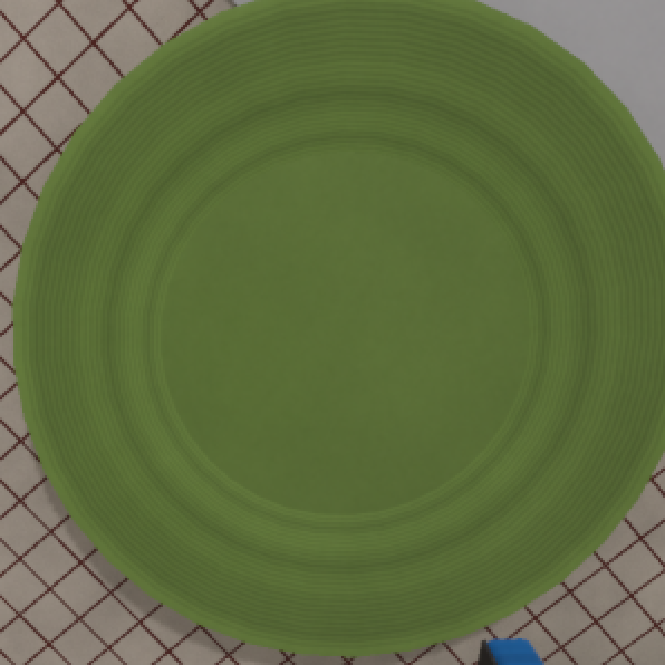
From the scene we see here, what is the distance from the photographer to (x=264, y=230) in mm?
225

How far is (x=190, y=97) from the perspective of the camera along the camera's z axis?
205mm

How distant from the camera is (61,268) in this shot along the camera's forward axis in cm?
20.5

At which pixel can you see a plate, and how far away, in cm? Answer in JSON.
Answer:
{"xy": [353, 320], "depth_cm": 23.5}

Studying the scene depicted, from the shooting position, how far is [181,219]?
21.8cm

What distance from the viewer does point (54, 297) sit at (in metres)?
0.21

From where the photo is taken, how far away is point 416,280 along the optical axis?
9.31 inches

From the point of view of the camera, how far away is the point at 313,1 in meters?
0.20

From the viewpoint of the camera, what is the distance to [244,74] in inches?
8.15
